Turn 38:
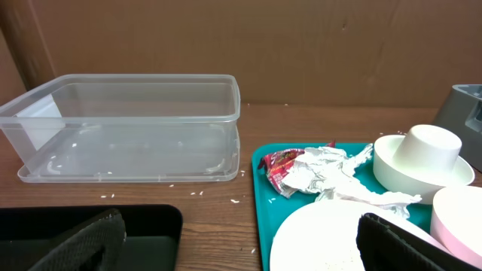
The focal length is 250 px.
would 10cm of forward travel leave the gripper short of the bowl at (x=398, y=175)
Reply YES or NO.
YES
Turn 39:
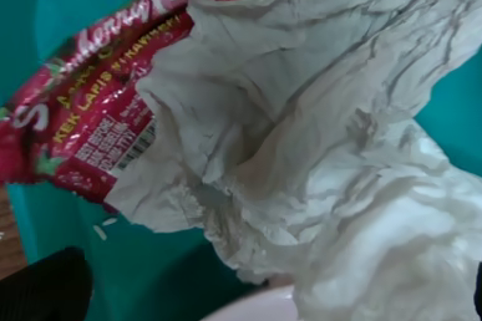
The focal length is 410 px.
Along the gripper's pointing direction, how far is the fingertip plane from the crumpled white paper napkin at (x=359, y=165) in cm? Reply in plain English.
Still 3.3cm.
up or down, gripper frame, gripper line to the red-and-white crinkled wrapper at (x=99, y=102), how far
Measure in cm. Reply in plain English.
Moving 2.2cm up aligns it.
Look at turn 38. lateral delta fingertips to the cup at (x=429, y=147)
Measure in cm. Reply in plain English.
23.4cm right, roughly.
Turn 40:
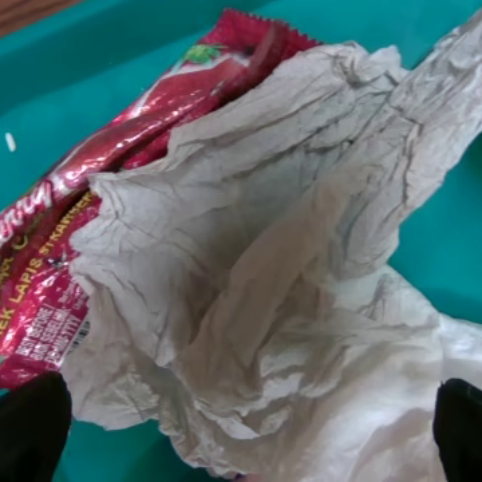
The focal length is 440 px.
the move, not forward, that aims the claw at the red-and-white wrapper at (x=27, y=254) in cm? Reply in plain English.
6.2cm left and 1.7cm up to line up with the red-and-white wrapper at (x=27, y=254).
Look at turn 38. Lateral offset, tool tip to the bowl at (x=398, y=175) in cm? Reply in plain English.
Just about 19.9cm right.
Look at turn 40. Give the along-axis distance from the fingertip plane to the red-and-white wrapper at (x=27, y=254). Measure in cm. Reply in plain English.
About 3.5cm along the axis.
